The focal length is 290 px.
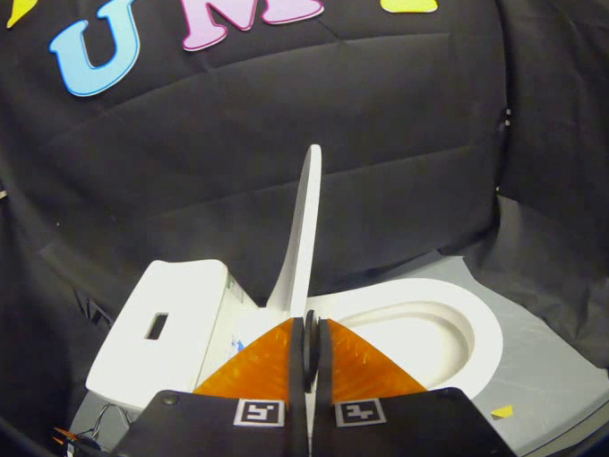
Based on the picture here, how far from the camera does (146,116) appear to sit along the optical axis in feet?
2.11

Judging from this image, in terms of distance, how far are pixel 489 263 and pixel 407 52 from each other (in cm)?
92.9

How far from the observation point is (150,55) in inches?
21.38

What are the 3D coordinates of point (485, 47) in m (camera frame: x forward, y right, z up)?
(0.560, 0.519, 0.580)

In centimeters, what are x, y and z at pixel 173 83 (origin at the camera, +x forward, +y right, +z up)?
(60.1, -33.6, 40.9)

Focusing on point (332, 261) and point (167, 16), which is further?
point (332, 261)

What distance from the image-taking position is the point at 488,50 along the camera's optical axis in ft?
1.85

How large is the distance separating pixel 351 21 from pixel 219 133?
469 mm

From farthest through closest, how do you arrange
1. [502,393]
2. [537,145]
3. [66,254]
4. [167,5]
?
[66,254] > [537,145] > [502,393] > [167,5]

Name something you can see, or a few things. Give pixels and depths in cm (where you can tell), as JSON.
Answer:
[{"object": "grey floor", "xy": [538, 375]}, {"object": "white tank", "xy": [161, 330], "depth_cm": 41.9}, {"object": "open toilet seat", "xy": [483, 330], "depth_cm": 42.2}, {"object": "white toilet lid", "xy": [304, 232]}]

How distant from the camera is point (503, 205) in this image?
36.37 inches

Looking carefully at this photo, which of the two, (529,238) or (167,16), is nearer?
(167,16)

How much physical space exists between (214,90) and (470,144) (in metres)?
0.74

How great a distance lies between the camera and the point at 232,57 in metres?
0.58

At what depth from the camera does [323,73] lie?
0.61 m

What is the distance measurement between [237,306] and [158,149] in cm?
52.6

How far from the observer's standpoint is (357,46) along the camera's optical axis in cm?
57.0

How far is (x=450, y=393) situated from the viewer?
69 millimetres
